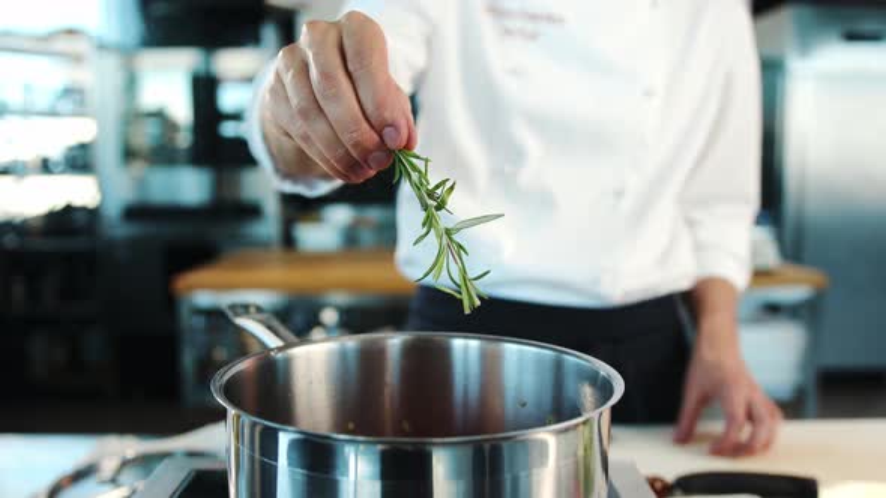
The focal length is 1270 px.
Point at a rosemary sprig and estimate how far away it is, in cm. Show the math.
Position in the image: (439, 230)
Edges: (409, 150), (473, 309)
Size in pixels = sqrt((473 - 409)**2 + (309 - 150)**2) = 171 px
Physical size ~ 10.6 cm
Depth = focal length * physical size / size in pixels = 1270 * 10.6 / 171 = 78.7 cm
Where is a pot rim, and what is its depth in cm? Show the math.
Position in the image: (409, 440)
Edges: (210, 386), (622, 392)
Size in pixels = sqrt((622 - 210)**2 + (392 - 386)**2) = 412 px
Physical size ~ 22.6 cm
Depth = focal length * physical size / size in pixels = 1270 * 22.6 / 412 = 69.7 cm
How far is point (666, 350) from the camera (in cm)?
115.1
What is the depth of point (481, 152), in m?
1.086
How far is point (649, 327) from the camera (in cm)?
112.8
